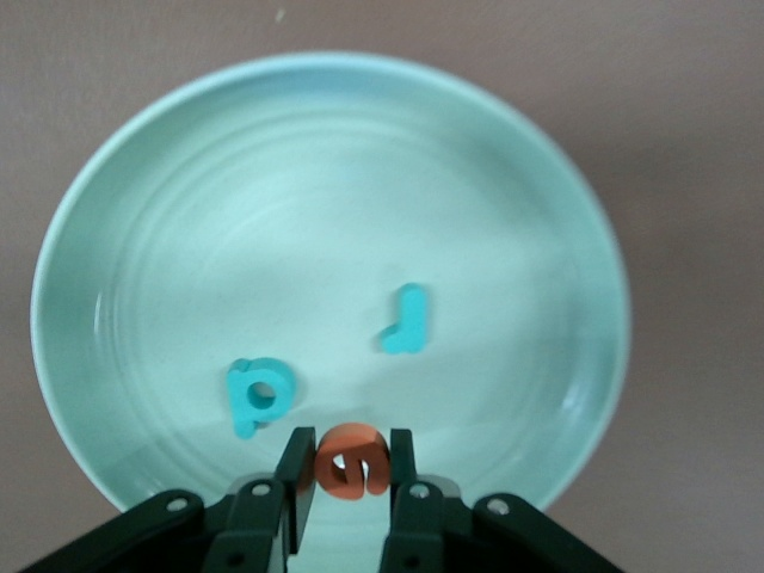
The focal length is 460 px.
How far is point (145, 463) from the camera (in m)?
0.177
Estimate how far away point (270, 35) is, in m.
0.145
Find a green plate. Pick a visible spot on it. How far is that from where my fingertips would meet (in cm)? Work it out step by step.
Where the fingertips would meet: at (354, 456), depth: about 16.4 cm
Green plate: at (121, 166), depth: about 13.6 cm
Forward = object depth - fingertip depth = 13.6 - 16.4 = -2.8 cm
Right of the fingertips: about -6.7 cm
Down from the fingertips: about -9.6 cm
Straight-line distance = sqrt(forward^2 + right^2 + down^2) = sqrt((-2.8)^2 + (-6.7)^2 + (-9.6)^2) = 12.0 cm
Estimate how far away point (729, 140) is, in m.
0.163
